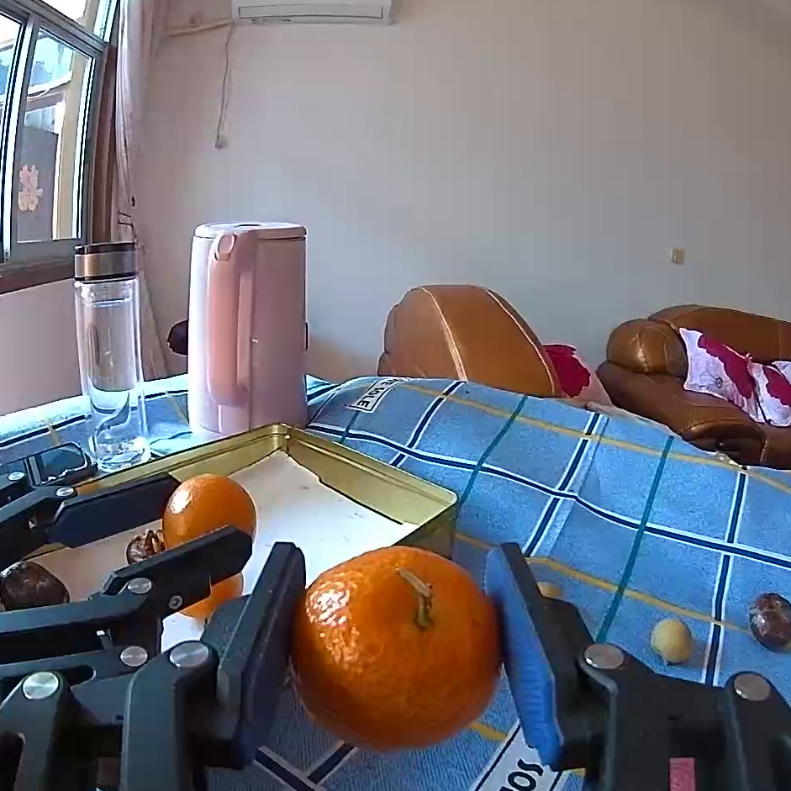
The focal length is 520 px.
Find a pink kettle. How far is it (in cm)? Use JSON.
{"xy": [248, 270], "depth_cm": 44.9}
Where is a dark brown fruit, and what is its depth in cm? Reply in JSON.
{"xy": [771, 612], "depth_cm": 25.8}
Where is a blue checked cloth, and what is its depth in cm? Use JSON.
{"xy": [659, 532], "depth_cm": 37.1}
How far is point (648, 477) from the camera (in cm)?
40.9
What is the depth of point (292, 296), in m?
0.520
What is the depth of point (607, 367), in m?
2.520
